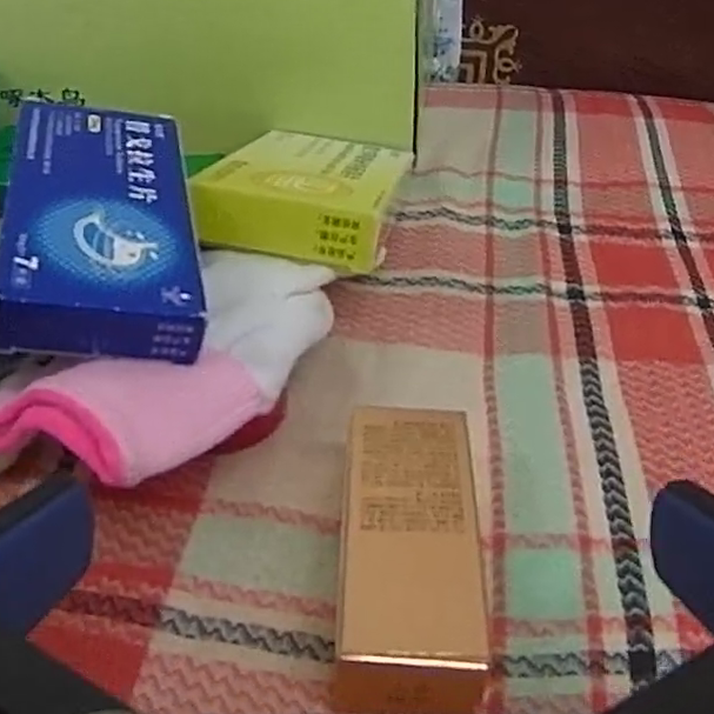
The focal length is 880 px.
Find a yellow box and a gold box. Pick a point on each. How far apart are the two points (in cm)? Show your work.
Yellow box: pixel (302, 205), depth ≈ 28.0 cm
Gold box: pixel (411, 552), depth ≈ 18.8 cm
Difference across the image ≈ 8.9 cm
Depth difference = 28.0 − 18.8 = 9.2 cm
Total distance = √(difference across the image² + depth difference²) = √(8.9² + 9.2²) = 12.8 cm
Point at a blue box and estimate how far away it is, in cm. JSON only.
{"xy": [99, 240], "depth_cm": 23.4}
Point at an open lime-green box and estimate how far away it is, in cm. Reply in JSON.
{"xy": [155, 46], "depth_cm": 37.8}
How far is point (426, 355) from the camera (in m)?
0.293
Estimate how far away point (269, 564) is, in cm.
21.1
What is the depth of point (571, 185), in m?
0.402
